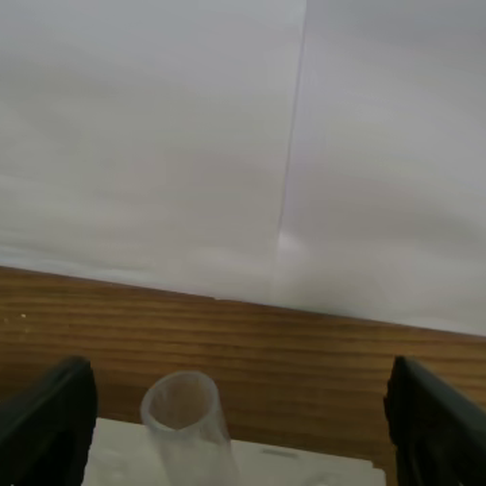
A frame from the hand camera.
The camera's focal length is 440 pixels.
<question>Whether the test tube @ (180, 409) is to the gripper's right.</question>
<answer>No.</answer>
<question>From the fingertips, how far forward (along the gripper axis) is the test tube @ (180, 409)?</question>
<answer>8.9 cm forward.</answer>
